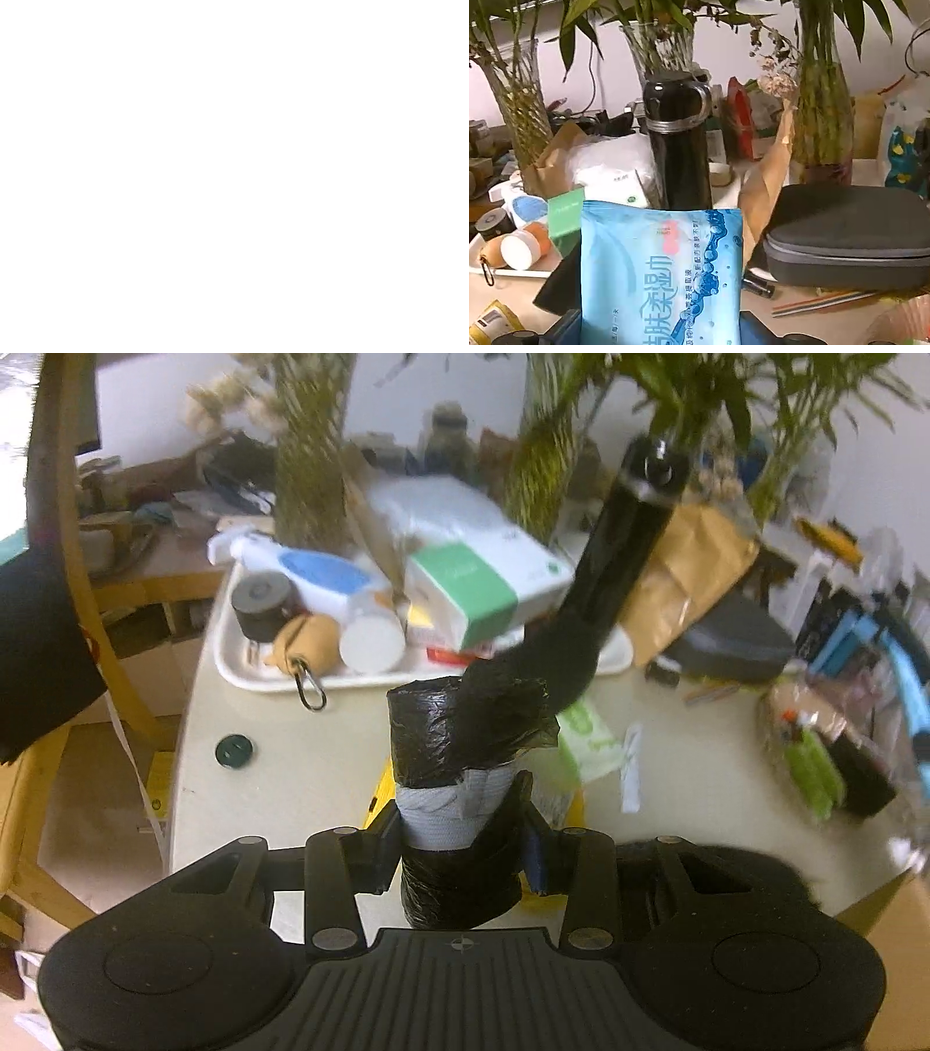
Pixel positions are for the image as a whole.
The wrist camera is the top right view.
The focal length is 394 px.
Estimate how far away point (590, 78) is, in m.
1.126
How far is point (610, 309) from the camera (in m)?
0.132
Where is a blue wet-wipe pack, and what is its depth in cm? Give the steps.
Position in the image: (661, 317)
Endpoints: (581, 319), (739, 313)
Size in the image = sqrt((739 - 581)**2 + (319 - 313)**2) = 158 px
True size ~ 5.4 cm
Distance = focal length * true size / size in the image = 394 * 5.4 / 158 = 13.5 cm
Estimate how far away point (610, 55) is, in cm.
107.2
